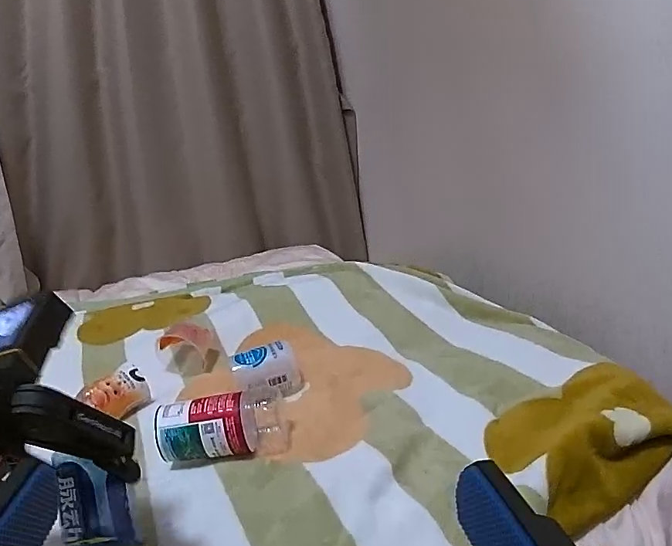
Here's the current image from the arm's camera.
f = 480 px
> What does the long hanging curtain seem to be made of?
Fabric
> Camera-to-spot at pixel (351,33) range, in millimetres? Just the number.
1191
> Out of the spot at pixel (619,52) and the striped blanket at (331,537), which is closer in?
striped blanket at (331,537)
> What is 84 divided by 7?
12
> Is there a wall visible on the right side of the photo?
Yes, a plain wall is visible on the right side.
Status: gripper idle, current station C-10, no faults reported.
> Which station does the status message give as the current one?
The current station is C-10.
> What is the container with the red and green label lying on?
A striped blanket with flower shapes
